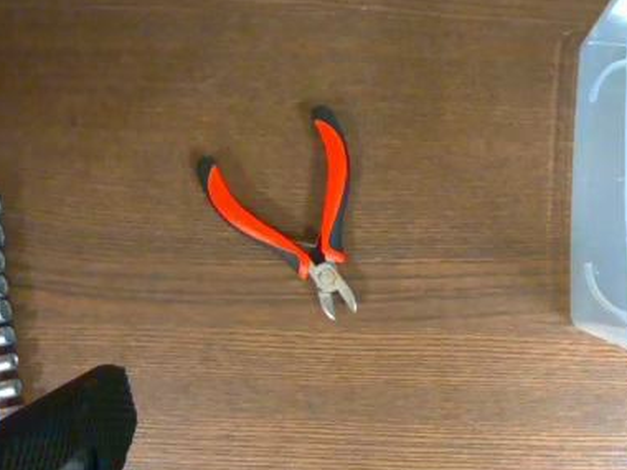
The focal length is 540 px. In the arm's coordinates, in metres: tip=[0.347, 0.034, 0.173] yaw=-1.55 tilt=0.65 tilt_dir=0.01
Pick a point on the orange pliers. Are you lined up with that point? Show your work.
Orange pliers: pixel (315, 258)
Going straight down, the gripper lands at: (383, 337)
Error right in the picture ≈ -0.035 m
Error up in the picture ≈ 0.040 m
Picture right, in the arm's axes = (cos(yaw), sin(yaw)) = (cos(-1.55), sin(-1.55)) = (0.021, -1.000)
Picture up, in the arm's axes = (-sin(yaw), cos(yaw)) = (1.000, 0.021)
Move = error right * picture right + error up * picture up = -0.035 * (0.021, -1.000) + 0.040 * (1.000, 0.021) = (0.039, 0.036) m
New position = tip + move = (0.347, 0.034) + (0.039, 0.036) = (0.386, 0.070) m
Length of the move = sqrt(0.039^2 + 0.036^2) = 0.053 m
Lined up (within 0.02 m)? 0.053 >= 0.02, so no
